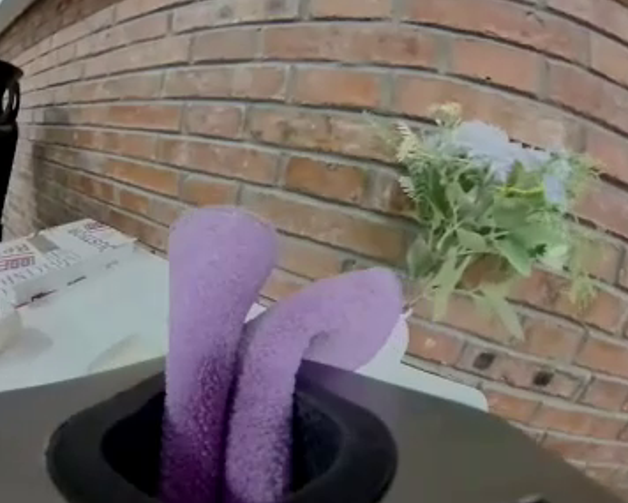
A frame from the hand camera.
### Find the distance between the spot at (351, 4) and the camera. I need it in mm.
~265 millimetres

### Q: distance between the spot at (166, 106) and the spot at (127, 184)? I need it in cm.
~19.2 centimetres

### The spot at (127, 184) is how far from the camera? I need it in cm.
~44.2 centimetres

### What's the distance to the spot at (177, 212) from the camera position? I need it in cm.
~42.6 centimetres

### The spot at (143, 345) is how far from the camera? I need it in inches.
~8.0 inches

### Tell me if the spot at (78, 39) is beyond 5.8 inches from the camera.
yes

